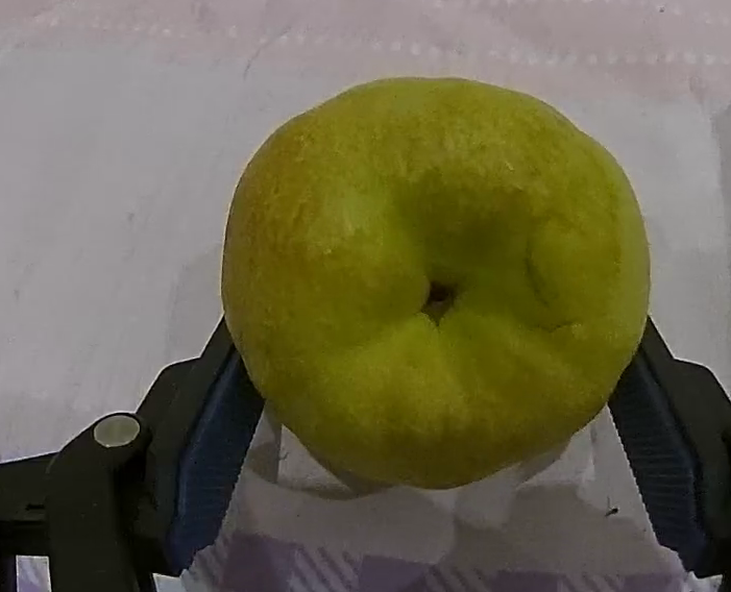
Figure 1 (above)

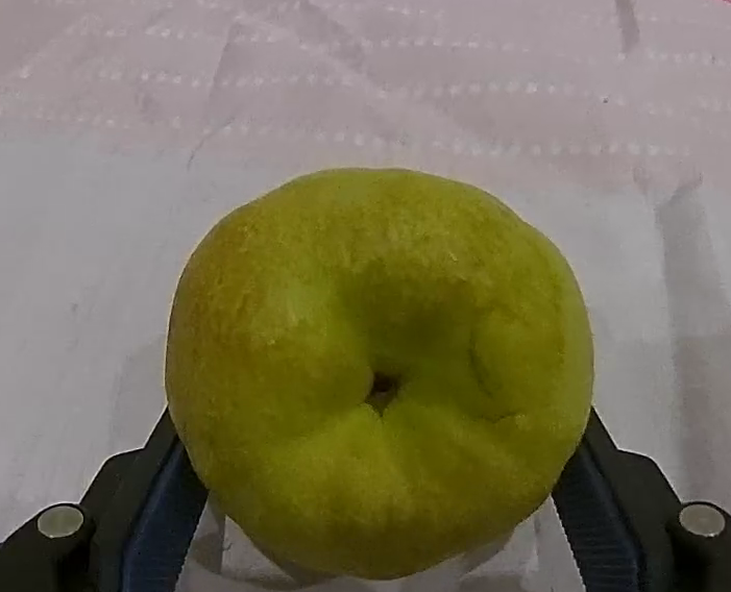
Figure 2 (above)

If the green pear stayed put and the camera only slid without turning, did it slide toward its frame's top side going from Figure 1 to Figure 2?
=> Yes.
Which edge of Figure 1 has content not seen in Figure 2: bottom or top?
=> Bottom.
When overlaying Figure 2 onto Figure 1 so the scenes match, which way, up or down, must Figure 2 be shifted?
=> Up.
